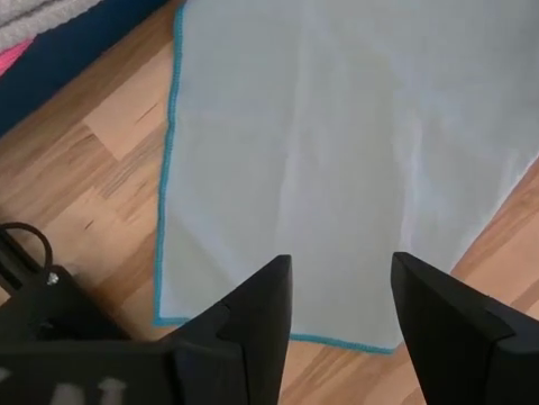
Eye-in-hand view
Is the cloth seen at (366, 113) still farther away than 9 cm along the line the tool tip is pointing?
yes
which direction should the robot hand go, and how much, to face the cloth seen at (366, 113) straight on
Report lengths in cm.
right by 3.9 cm, up by 2.5 cm
